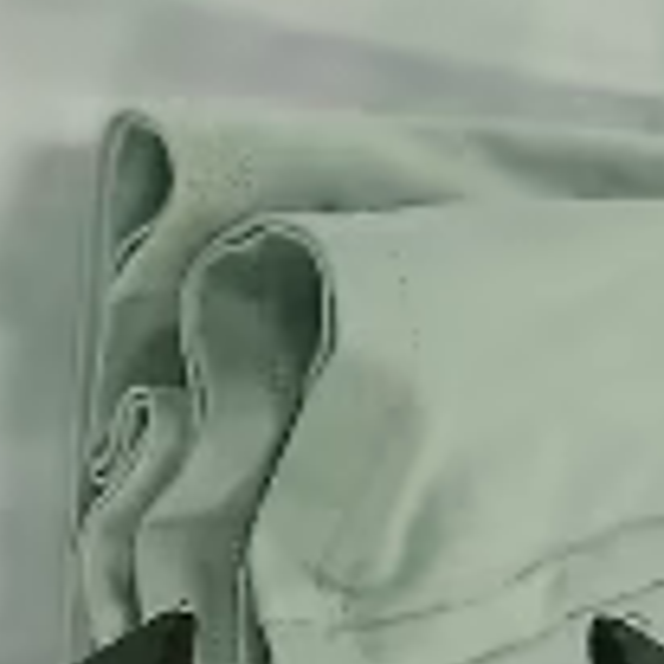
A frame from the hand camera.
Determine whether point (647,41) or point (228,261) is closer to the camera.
Going with point (228,261).
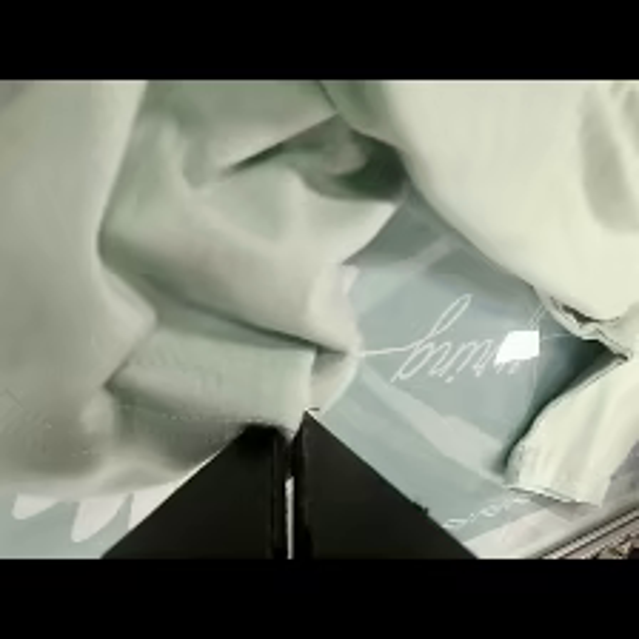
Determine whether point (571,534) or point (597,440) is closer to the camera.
Going with point (597,440).
